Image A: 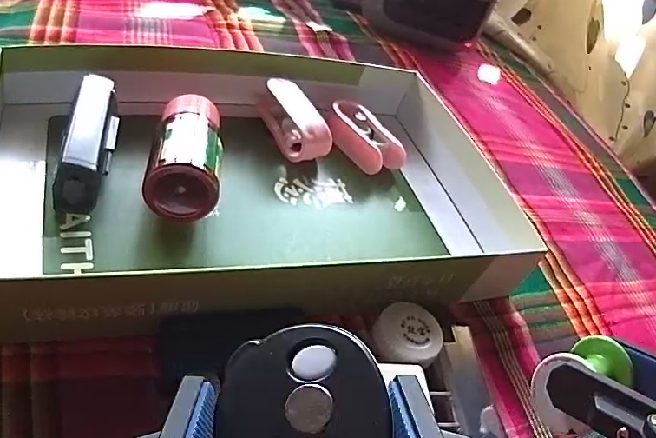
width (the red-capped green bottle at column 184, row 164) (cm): 2.8
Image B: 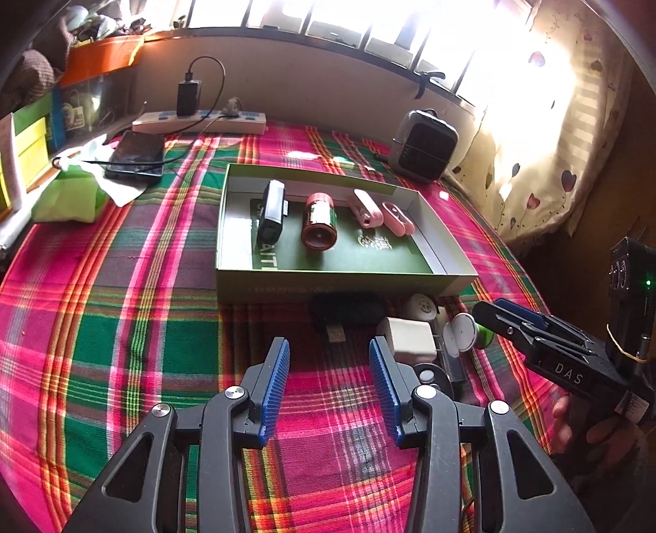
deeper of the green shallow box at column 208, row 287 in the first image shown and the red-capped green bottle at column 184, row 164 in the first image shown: red-capped green bottle
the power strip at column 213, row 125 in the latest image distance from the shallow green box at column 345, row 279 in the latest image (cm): 38.0
